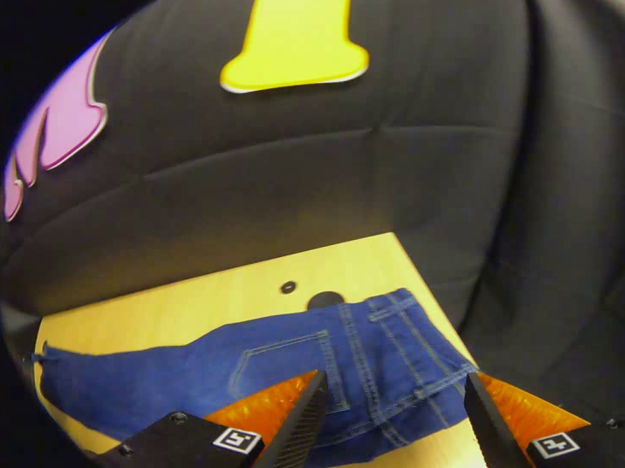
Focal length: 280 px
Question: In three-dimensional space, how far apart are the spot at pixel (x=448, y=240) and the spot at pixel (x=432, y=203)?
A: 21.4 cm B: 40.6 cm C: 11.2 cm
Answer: C

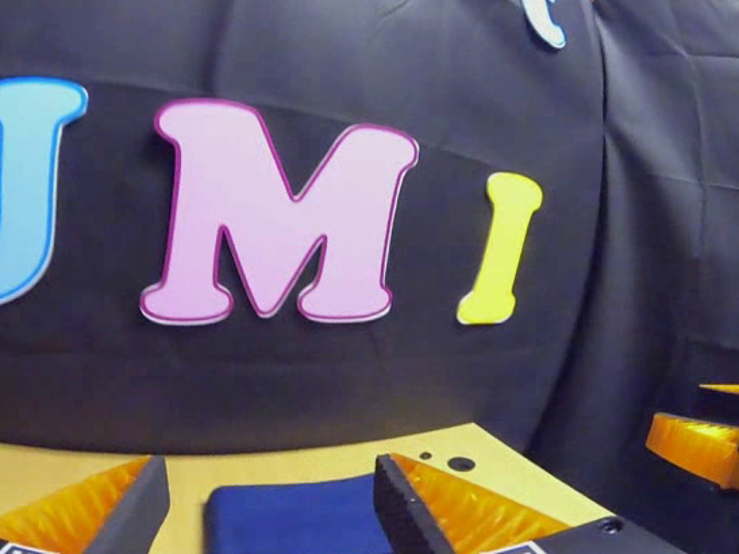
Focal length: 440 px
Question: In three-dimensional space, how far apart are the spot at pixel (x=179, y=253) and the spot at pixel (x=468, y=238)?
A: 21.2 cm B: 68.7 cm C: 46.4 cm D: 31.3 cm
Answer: C

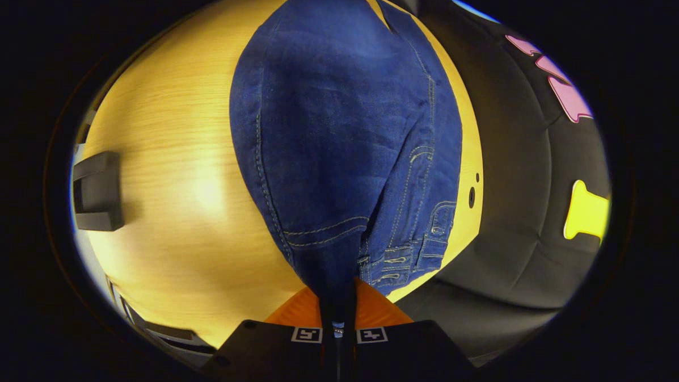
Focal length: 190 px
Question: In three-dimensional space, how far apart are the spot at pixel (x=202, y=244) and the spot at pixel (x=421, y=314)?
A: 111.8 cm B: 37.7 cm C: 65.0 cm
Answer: C

